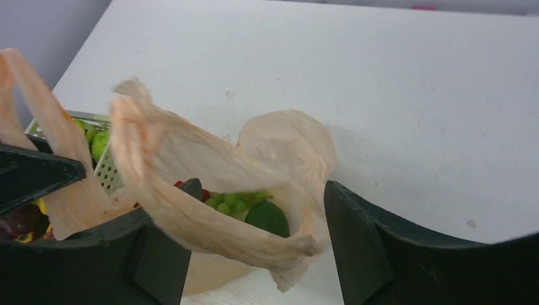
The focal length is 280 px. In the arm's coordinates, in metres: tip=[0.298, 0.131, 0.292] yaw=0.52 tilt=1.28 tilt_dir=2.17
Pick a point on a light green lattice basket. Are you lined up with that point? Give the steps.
Light green lattice basket: at (105, 171)
Where the gripper would land if it went straight down: (313, 239)
Offset right in the image ≈ -0.345 m
Offset up in the image ≈ 0.112 m
Image right, in the arm's axes = (cos(yaw), sin(yaw)) = (cos(0.52), sin(0.52)) = (0.868, 0.497)
Image up, in the arm's axes = (-sin(yaw), cos(yaw)) = (-0.497, 0.868)
Move = offset right · image right + offset up · image up = -0.345 · (0.868, 0.497) + 0.112 · (-0.497, 0.868) = (-0.355, -0.074) m
New position = tip + move = (0.298, 0.131) + (-0.355, -0.074) = (-0.057, 0.057) m
Length of the move = √((-0.355)² + (-0.074)²) = 0.363 m
Lined up (within 0.02 m)? 0.363 ≥ 0.02, so no
